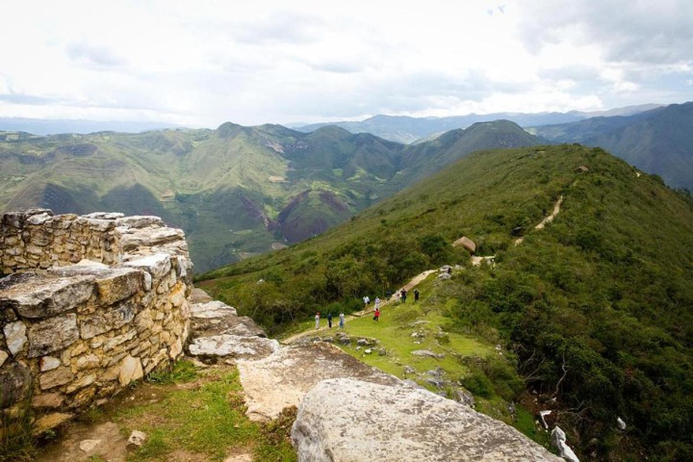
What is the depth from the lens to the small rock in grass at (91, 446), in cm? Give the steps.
Edge pixels: (79, 443), (99, 443)
Actual span parallel to the image plane ≈ 35.5 cm
Span in the image = 99 - 79 = 20 px
Focal length ≈ 400 px
Depth = focal length × actual span / span in the image = 400 × 35.5 / 20 = 710.0 cm
